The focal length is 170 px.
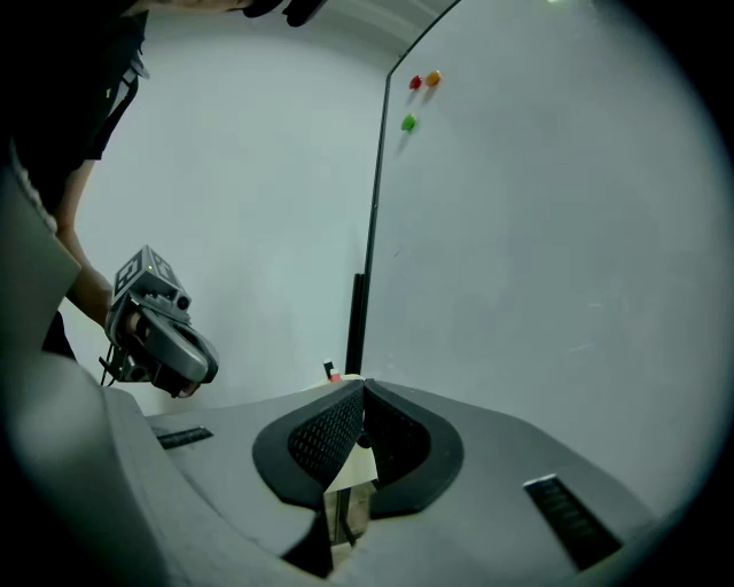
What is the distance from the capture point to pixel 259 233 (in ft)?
1.86

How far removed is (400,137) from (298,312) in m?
0.62

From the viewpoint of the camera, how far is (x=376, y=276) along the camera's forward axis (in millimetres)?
244

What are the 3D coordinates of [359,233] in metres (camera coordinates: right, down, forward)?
(-0.039, -0.250, 0.746)

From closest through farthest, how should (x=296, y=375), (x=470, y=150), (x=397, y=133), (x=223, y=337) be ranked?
(x=470, y=150) < (x=397, y=133) < (x=223, y=337) < (x=296, y=375)

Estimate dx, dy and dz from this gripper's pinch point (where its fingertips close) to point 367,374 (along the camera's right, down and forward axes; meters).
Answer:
(0.006, 0.070, 0.131)

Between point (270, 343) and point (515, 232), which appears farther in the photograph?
point (270, 343)

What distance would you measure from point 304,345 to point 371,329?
1.679 ft

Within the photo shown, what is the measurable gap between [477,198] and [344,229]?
65.9 cm

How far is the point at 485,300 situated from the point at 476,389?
60 millimetres

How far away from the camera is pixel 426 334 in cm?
14.8

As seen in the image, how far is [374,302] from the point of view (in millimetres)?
242

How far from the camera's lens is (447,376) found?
11.9 centimetres

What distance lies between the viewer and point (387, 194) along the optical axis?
24.1 centimetres

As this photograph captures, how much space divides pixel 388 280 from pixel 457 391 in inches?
5.62

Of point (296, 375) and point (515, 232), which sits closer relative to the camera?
point (515, 232)

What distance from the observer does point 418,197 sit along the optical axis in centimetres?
17.6

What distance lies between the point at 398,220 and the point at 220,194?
0.71 m

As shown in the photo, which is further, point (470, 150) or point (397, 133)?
point (397, 133)

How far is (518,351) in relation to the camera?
3.06 inches

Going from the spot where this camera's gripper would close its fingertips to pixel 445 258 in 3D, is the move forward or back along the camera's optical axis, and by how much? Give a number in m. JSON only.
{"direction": "forward", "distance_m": 0.031}

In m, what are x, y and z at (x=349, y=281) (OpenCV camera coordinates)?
(-0.081, -0.035, 0.730)

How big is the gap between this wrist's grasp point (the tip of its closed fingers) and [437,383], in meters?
0.07

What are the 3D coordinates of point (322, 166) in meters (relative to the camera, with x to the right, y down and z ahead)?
(-0.200, -0.541, 0.657)

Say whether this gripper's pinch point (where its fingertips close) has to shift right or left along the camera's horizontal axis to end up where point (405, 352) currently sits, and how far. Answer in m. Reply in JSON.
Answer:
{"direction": "right", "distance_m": 0.045}

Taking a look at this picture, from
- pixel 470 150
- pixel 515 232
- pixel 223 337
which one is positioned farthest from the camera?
pixel 223 337

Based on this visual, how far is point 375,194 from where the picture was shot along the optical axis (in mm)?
275
